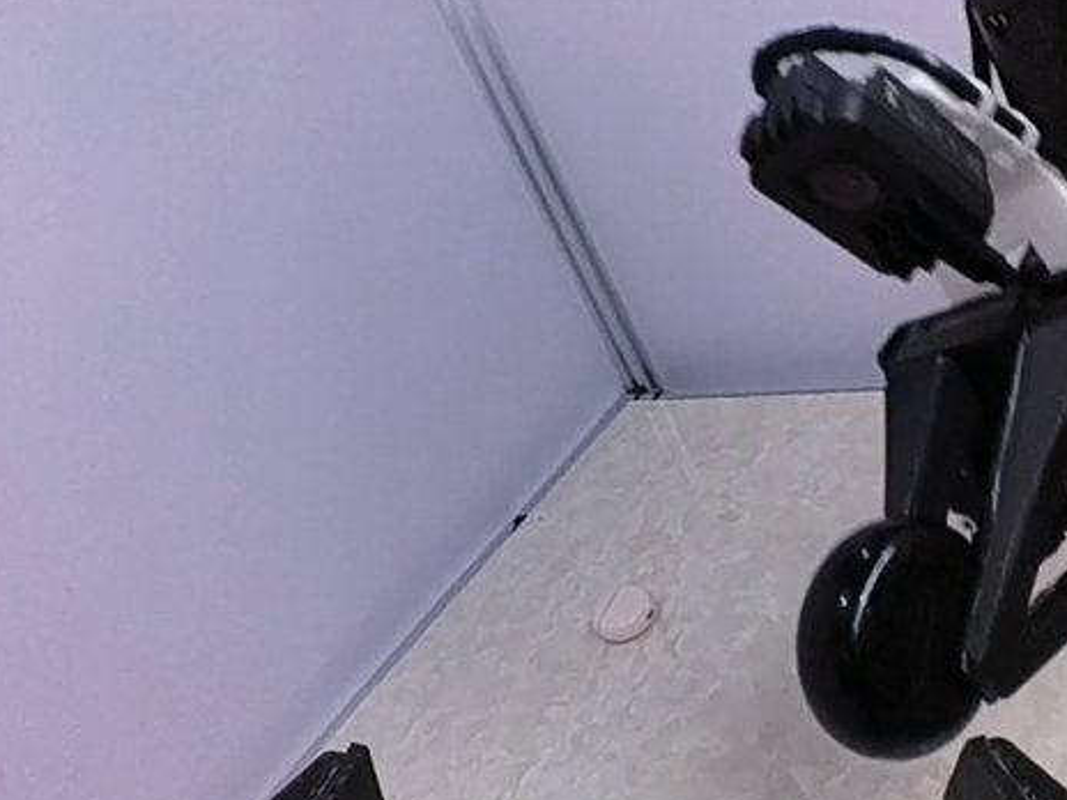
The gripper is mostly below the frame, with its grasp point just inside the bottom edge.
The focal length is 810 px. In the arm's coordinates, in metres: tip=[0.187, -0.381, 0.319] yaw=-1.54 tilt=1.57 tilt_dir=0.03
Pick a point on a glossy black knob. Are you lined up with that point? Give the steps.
Glossy black knob: pixel (884, 619)
Going straight down, the gripper lands: below the image
Error right in the image: about 0.032 m
Error up in the image: about 0.044 m
Image right, in the arm's axes = (cos(yaw), sin(yaw)) = (cos(-1.54), sin(-1.54)) = (0.031, -1.000)
Image up, in the arm's axes = (-sin(yaw), cos(yaw)) = (1.000, 0.031)
Move = error right * image right + error up * image up = 0.032 * (0.031, -1.000) + 0.044 * (1.000, 0.031) = (0.045, -0.031) m
Goal = tip + move = (0.187, -0.381) + (0.045, -0.031) = (0.232, -0.412) m
Length of the move = sqrt(0.045^2 + (-0.031)^2) = 0.055 m
Lined up (within 0.02 m)? 0.055 >= 0.02, so no
